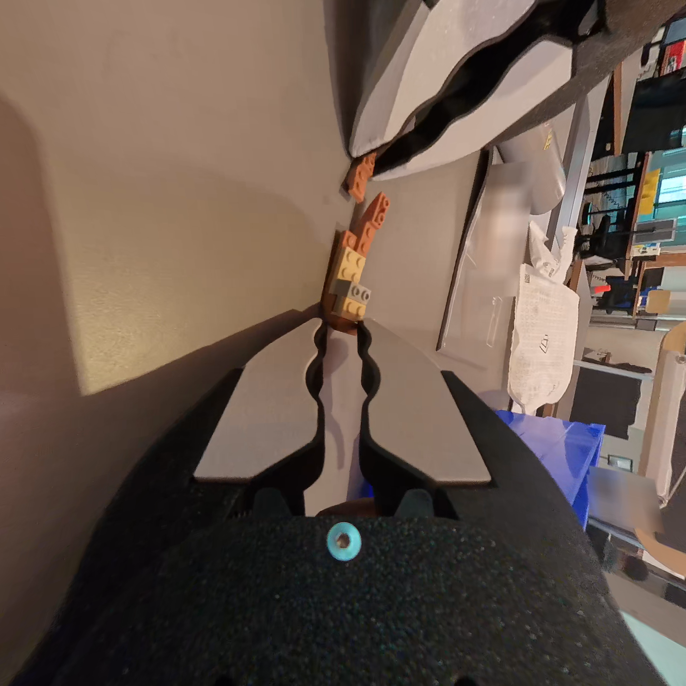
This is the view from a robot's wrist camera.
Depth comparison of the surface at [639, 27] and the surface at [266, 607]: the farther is the surface at [639, 27].
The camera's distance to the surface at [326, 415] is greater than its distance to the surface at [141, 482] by 9.9cm.
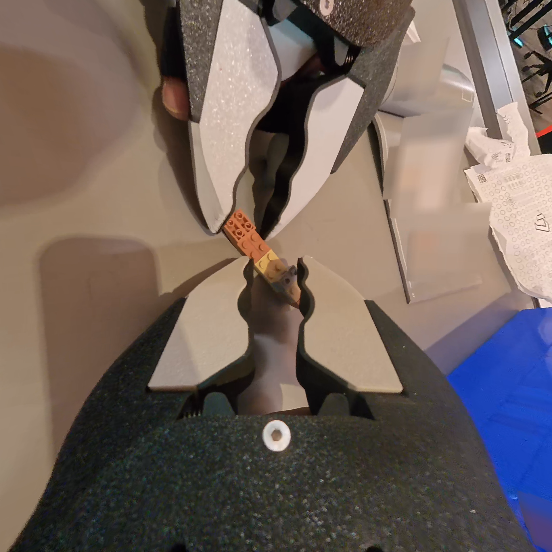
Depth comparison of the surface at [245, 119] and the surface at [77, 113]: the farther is the surface at [77, 113].
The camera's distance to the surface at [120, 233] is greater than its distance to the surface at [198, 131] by 2.6cm.
